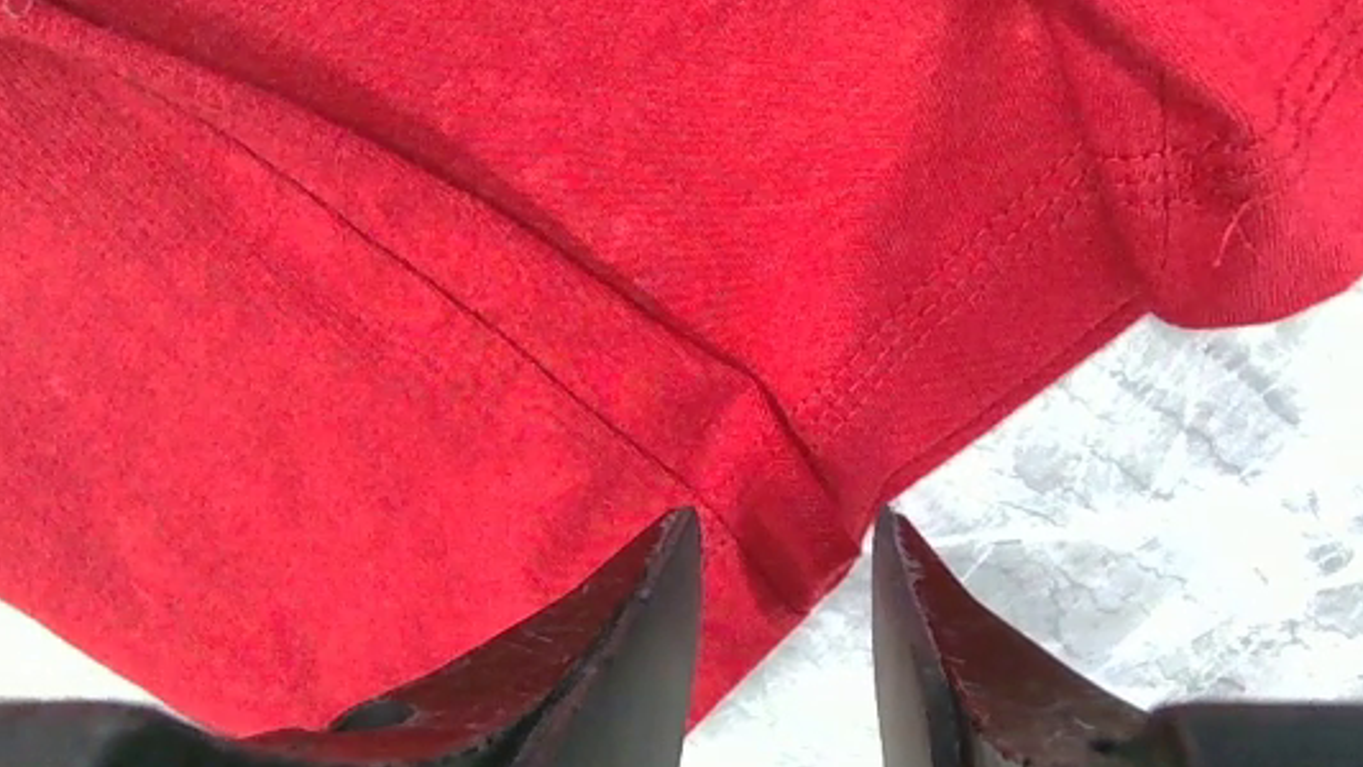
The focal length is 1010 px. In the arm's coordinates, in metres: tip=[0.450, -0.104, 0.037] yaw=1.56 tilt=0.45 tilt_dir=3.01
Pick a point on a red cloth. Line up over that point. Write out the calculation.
Red cloth: pixel (487, 185)
Going straight down, the gripper lands at: (781, 474)
Gap right in the picture ~ -0.043 m
Gap up in the picture ~ 0.048 m
Picture right, in the arm's axes = (cos(yaw), sin(yaw)) = (cos(1.56), sin(1.56)) = (0.011, 1.000)
Picture up, in the arm's axes = (-sin(yaw), cos(yaw)) = (-1.000, 0.011)
Move = gap right * picture right + gap up * picture up = -0.043 * (0.011, 1.000) + 0.048 * (-1.000, 0.011) = (-0.048, -0.042) m
New position = tip + move = (0.450, -0.104) + (-0.048, -0.042) = (0.402, -0.146) m
Length of the move = sqrt((-0.048)**2 + (-0.042)**2) = 0.064 m
Already lined up (within 0.02 m)? 0.064 >= 0.02, so no
